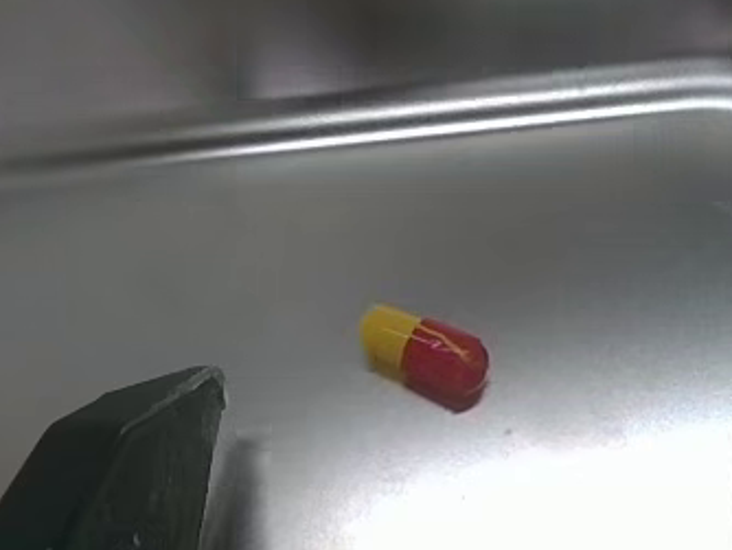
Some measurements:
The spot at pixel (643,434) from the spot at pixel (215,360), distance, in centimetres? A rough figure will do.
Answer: Approximately 6 centimetres.
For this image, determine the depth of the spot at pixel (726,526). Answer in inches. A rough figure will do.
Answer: Looks like 4 inches.
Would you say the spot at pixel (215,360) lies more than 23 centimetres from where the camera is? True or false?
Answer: false
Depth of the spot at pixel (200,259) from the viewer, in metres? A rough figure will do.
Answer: Roughly 0.14 metres.
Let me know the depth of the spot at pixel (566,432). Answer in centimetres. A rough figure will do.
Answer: I'd estimate 11 centimetres.
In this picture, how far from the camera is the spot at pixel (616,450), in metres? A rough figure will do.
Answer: That's 0.11 metres.
